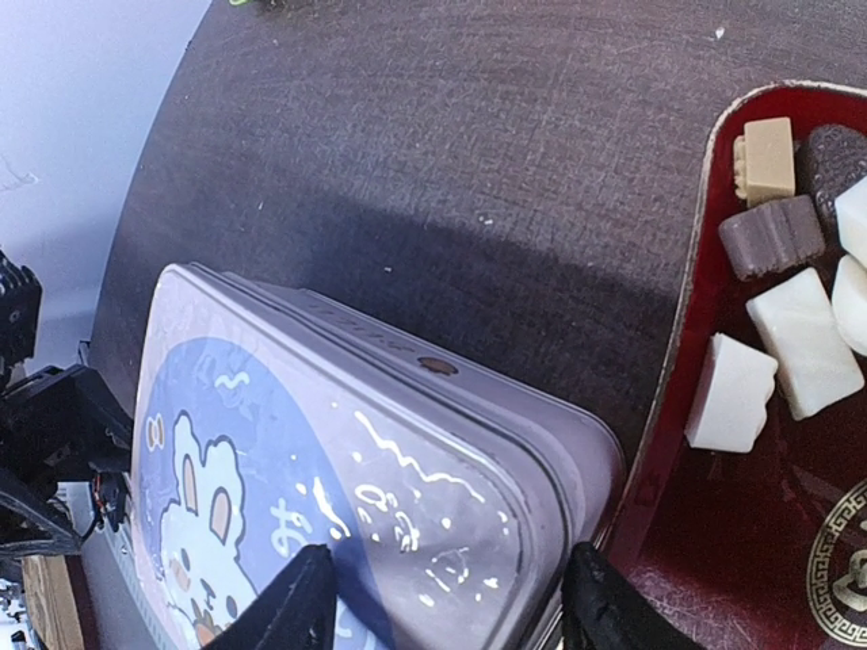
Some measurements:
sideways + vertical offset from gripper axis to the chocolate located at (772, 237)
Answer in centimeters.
right 7.8 cm; up 7.0 cm
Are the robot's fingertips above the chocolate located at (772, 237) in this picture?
no
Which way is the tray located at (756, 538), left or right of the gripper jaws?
right
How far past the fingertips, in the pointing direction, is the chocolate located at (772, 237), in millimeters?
28 mm
